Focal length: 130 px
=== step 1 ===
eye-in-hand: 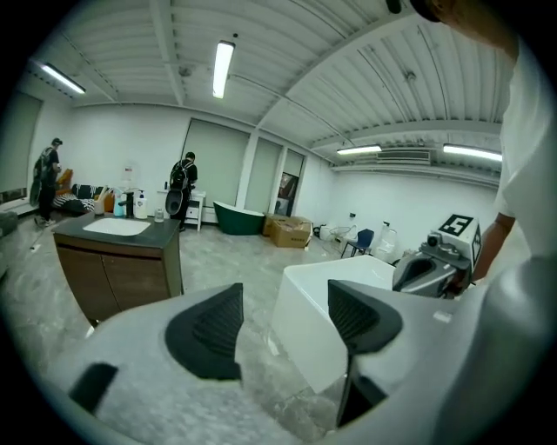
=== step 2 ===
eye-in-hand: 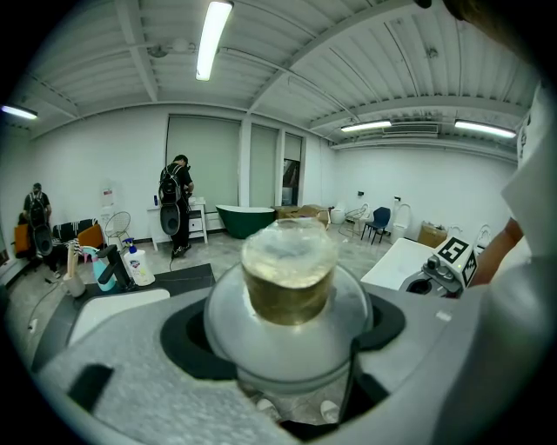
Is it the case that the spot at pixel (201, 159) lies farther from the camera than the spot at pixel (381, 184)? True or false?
false
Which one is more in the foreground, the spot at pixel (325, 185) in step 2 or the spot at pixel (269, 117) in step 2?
The spot at pixel (269, 117) in step 2, it seems.
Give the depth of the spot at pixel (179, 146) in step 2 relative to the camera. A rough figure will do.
Close to 2.1 m.
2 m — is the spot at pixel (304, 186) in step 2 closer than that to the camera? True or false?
false
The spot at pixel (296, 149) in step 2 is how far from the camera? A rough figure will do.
I'd say 3.6 m.
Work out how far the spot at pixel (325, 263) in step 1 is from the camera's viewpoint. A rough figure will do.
About 1.2 m.
